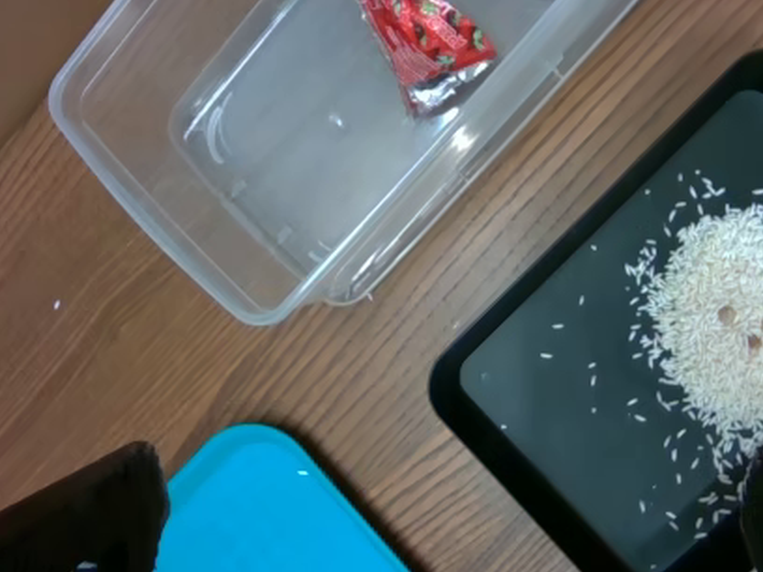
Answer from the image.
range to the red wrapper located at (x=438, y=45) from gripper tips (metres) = 0.312
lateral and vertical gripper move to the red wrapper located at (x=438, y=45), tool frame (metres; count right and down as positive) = [-0.010, -0.035]
